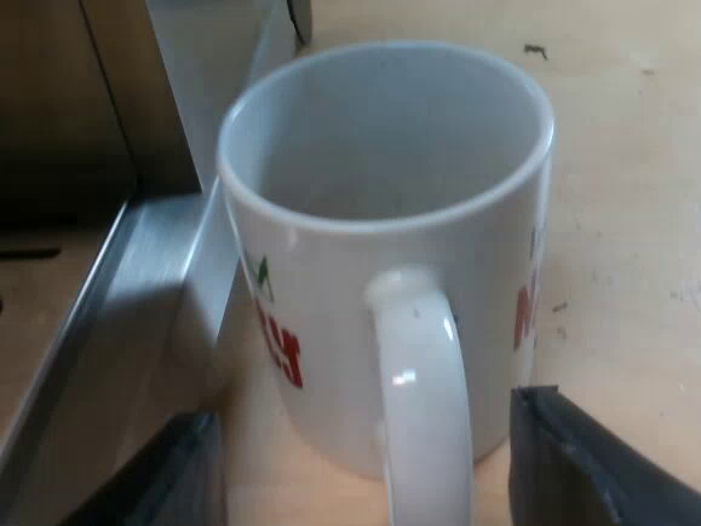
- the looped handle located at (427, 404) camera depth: 0.140 m
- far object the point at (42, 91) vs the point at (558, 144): the point at (558, 144)
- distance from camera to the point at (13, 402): 0.175 m
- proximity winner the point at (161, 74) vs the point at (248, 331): the point at (161, 74)
